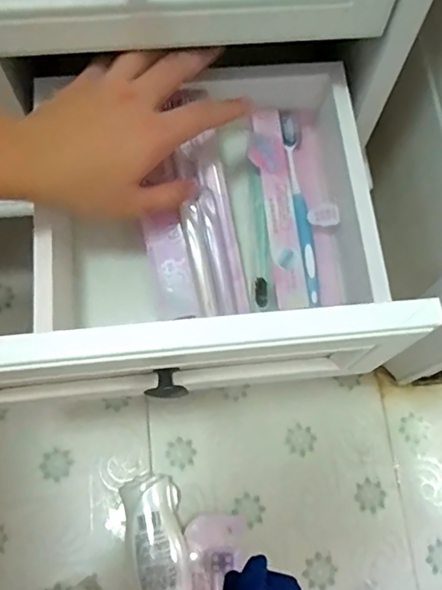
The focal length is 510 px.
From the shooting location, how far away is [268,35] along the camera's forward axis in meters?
0.37

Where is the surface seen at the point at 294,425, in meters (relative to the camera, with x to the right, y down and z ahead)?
(0.092, 0.163, 0.636)

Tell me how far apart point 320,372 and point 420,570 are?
1.126 ft

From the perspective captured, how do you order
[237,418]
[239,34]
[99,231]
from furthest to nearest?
1. [237,418]
2. [99,231]
3. [239,34]

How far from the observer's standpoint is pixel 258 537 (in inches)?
22.90

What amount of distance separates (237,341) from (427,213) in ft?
1.04

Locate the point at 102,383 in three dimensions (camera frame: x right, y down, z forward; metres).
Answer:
(-0.091, 0.068, 0.396)

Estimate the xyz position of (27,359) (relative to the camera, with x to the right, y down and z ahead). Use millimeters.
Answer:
(-111, 37, 297)

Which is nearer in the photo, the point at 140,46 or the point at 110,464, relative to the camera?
the point at 140,46

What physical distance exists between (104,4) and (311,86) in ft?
0.61

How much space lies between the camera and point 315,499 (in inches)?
23.57

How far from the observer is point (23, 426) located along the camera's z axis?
622mm

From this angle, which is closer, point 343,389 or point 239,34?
point 239,34

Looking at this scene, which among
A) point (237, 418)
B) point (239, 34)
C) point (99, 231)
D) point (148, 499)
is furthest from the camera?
point (237, 418)

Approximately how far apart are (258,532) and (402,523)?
174 mm

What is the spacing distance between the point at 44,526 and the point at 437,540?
0.46 m

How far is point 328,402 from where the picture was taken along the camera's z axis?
0.65 m

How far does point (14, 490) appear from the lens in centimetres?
59.9

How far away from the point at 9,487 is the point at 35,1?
20.06 inches

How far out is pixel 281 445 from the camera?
0.63m

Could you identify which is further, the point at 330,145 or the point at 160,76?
the point at 330,145

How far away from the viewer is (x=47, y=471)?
1.988 feet

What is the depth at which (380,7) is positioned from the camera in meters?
0.35
